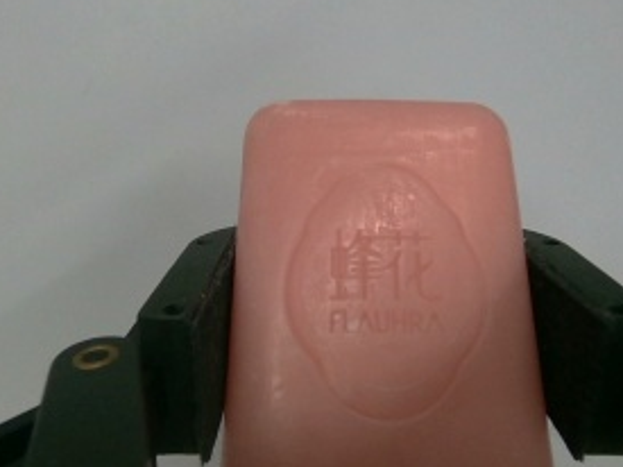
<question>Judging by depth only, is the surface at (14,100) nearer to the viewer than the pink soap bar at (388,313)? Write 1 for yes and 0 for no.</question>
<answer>0</answer>
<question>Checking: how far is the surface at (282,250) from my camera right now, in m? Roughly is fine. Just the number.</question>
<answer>0.08</answer>
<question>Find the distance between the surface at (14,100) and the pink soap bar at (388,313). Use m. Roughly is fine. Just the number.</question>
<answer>0.17</answer>
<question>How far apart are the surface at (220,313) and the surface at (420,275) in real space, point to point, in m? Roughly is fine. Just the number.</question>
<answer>0.03</answer>
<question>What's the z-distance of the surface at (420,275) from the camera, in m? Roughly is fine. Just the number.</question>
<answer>0.08</answer>
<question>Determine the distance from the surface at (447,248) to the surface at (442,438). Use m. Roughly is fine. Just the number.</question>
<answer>0.03</answer>
